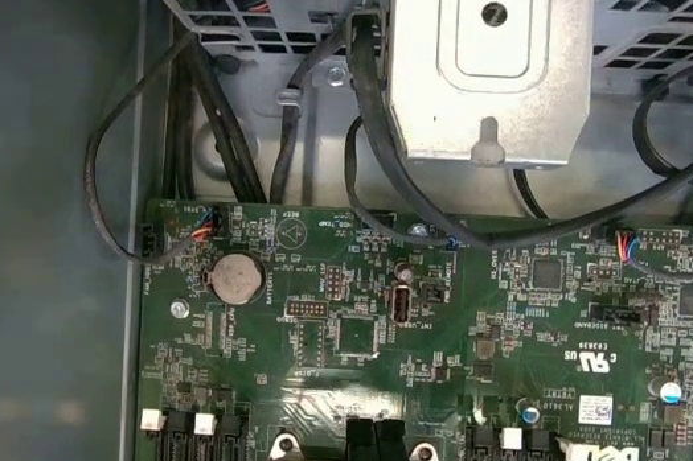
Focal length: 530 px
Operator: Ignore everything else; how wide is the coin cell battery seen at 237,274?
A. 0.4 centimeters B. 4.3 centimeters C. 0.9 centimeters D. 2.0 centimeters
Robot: D.
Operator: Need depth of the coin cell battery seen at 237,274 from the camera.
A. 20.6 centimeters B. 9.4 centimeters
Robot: A.
